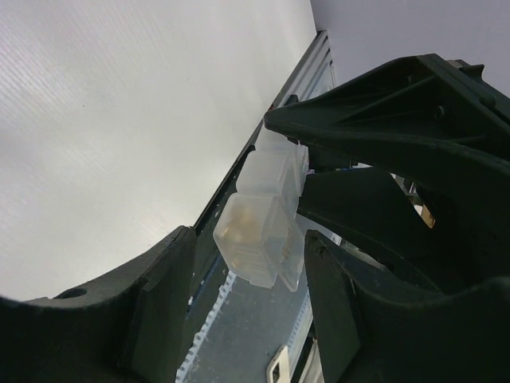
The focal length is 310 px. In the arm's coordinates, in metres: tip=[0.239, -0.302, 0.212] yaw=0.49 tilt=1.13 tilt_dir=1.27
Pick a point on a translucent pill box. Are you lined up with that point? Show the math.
Translucent pill box: at (259, 227)
Spot straight below the gripper: (248, 231)
Offset right in the image ≈ -0.014 m (measured parallel to the ground, though from here the point appears right of the landing spot)
Offset up in the image ≈ 0.008 m
Image right, in the arm's axes = (cos(yaw), sin(yaw)) = (cos(0.49), sin(0.49)) = (0.882, 0.471)
Image up, in the arm's axes = (-sin(yaw), cos(yaw)) = (-0.471, 0.882)
Move = offset right * image right + offset up * image up = -0.014 * (0.882, 0.471) + 0.008 * (-0.471, 0.882) = (-0.016, 0.000) m
Target = tip + move = (0.239, -0.302) + (-0.016, 0.000) = (0.223, -0.302) m
Length of the move = sqrt((-0.016)^2 + 0.000^2) = 0.016 m
Lined up (within 0.02 m)? 0.016 < 0.02, so yes
